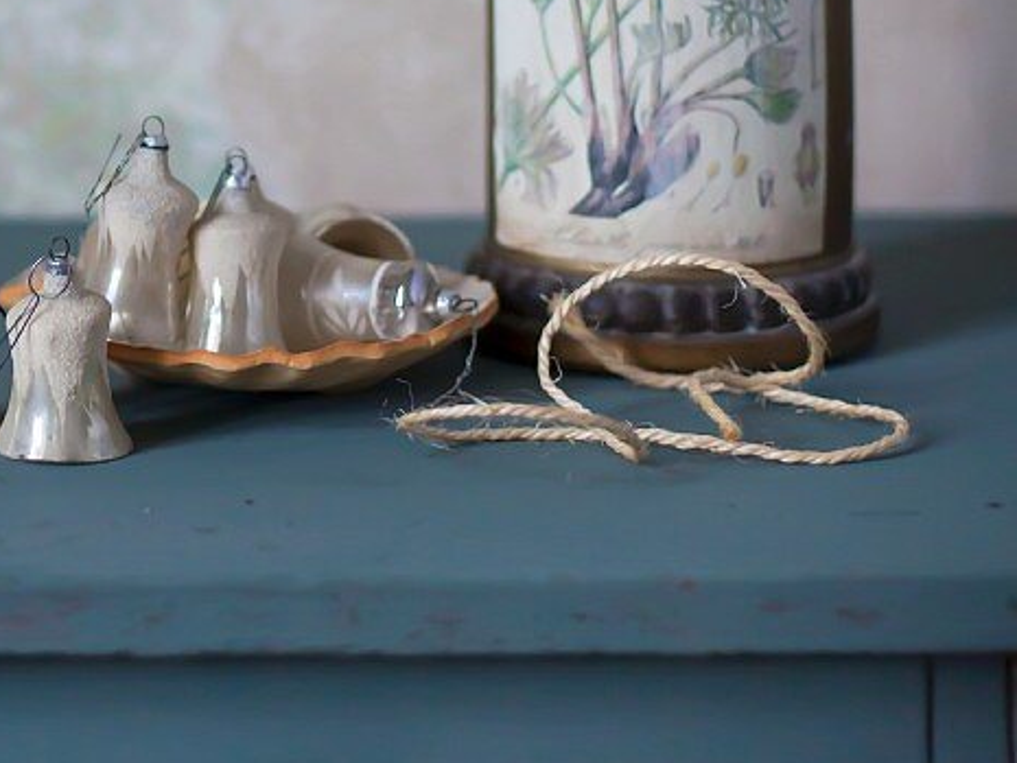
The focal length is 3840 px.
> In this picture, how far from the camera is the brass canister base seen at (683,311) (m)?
1.098 metres
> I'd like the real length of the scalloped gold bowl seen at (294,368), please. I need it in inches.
5.4 inches
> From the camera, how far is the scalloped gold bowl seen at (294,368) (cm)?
106.8 centimetres
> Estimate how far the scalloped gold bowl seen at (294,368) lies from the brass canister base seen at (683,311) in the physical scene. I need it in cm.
11.7 centimetres
